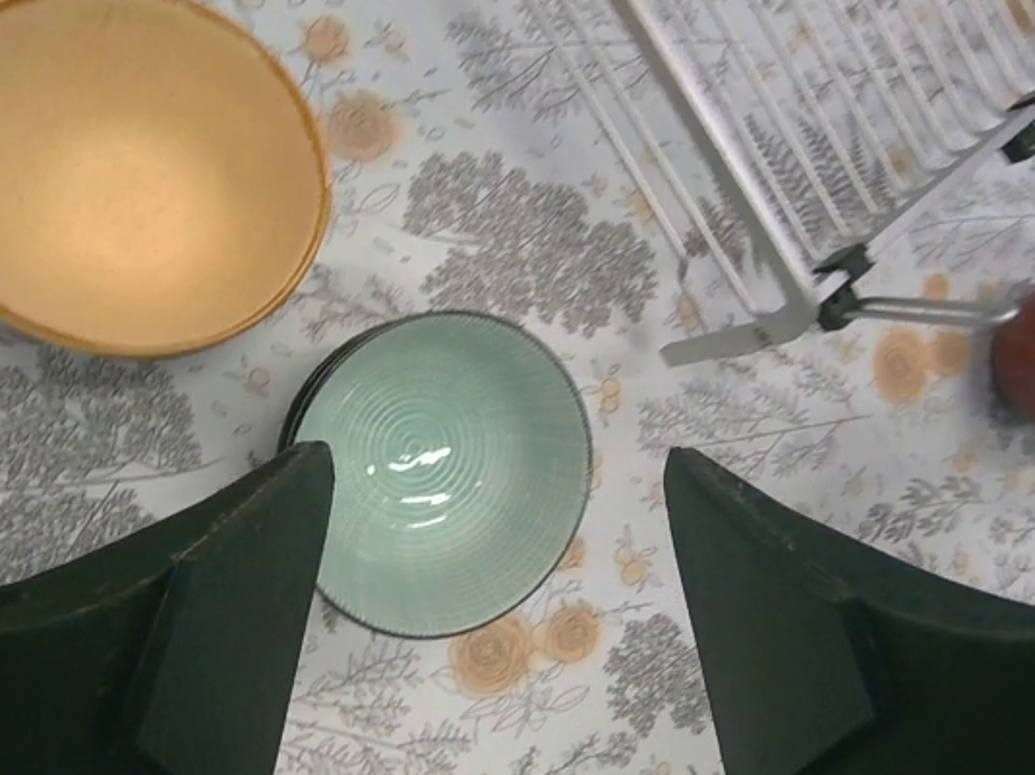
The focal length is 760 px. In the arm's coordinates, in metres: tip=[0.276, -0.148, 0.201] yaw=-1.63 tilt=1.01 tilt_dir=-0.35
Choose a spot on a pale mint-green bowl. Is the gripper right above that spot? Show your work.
Pale mint-green bowl: pixel (451, 422)
Going straight down, the gripper lands at: (351, 446)
Error right in the image ≈ 0.038 m
Error up in the image ≈ 0.008 m
Image right, in the arm's axes = (cos(yaw), sin(yaw)) = (cos(-1.63), sin(-1.63)) = (-0.059, -0.998)
Image up, in the arm's axes = (-sin(yaw), cos(yaw)) = (0.998, -0.059)
Move = error right × image right + error up × image up = 0.038 × (-0.059, -0.998) + 0.008 × (0.998, -0.059) = (0.006, -0.038) m
Target = tip + move = (0.276, -0.148) + (0.006, -0.038) = (0.282, -0.186) m
Length of the move = √(0.006² + (-0.038)²) = 0.038 m
Lined up (within 0.02 m)? 0.038 ≥ 0.02, so no
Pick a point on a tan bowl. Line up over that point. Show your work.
Tan bowl: pixel (117, 171)
Going straight down, the gripper lands at: (351, 446)
Error right in the image ≈ -0.079 m
Error up in the image ≈ 0.095 m
Image right, in the arm's axes = (cos(yaw), sin(yaw)) = (cos(-1.63), sin(-1.63)) = (-0.059, -0.998)
Image up, in the arm's axes = (-sin(yaw), cos(yaw)) = (0.998, -0.059)
Move = error right × image right + error up × image up = -0.079 × (-0.059, -0.998) + 0.095 × (0.998, -0.059) = (0.099, 0.073) m
Target = tip + move = (0.276, -0.148) + (0.099, 0.073) = (0.375, -0.075) m
Length of the move = √(0.099² + 0.073²) = 0.123 m
Already lined up (within 0.02 m)? 0.123 ≥ 0.02, so no
